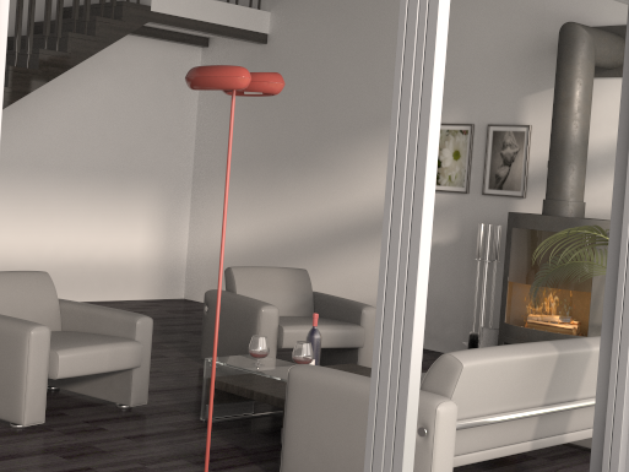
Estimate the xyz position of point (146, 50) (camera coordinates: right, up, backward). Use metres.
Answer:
(-1.71, 1.88, -10.90)

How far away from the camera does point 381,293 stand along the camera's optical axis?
3.47 meters

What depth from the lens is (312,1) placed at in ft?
34.0

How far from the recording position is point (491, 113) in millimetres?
9004

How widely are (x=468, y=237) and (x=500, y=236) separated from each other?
64 cm

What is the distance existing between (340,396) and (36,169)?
20.3ft

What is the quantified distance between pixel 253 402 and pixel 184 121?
18.5 feet

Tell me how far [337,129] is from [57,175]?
272cm

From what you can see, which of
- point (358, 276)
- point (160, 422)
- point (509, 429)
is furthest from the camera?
point (358, 276)

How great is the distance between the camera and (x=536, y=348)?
16.0 feet

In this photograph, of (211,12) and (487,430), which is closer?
(487,430)

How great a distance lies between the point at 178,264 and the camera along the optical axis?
11.5 metres

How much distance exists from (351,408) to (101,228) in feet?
21.4

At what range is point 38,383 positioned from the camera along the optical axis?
5400 millimetres

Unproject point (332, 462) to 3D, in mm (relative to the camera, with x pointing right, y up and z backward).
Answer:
(75, -967, -4690)

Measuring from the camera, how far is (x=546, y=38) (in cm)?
867

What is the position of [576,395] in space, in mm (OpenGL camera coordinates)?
(1227, -748, -5269)

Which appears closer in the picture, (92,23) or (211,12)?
(92,23)

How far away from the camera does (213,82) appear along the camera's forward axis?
4.22 m

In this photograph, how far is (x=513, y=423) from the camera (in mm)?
4941

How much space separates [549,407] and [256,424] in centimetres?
170

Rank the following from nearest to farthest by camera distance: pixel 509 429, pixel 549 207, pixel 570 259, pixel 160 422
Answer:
pixel 509 429 → pixel 160 422 → pixel 570 259 → pixel 549 207

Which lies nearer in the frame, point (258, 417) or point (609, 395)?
point (609, 395)
